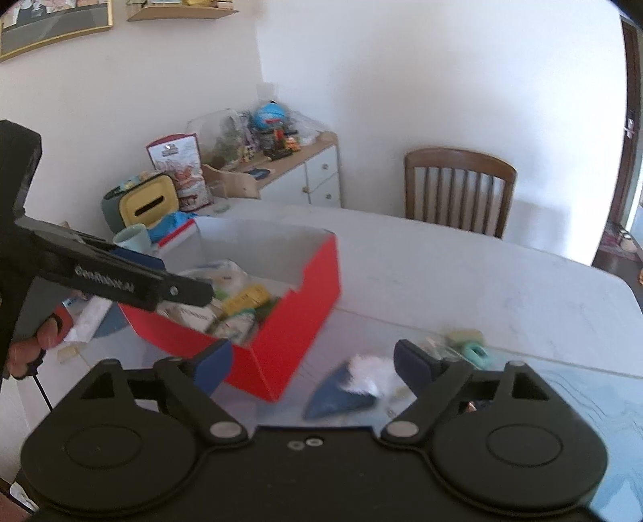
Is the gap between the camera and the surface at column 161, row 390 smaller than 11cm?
yes
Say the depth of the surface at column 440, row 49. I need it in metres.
The surface at column 440, row 49 sits about 0.830m away.
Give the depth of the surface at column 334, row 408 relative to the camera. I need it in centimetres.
31.4cm from the camera.
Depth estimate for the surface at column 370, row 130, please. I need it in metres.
1.175m.
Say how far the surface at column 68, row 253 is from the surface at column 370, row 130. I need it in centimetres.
About 127.4cm, straight-line.
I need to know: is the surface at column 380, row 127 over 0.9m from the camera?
yes
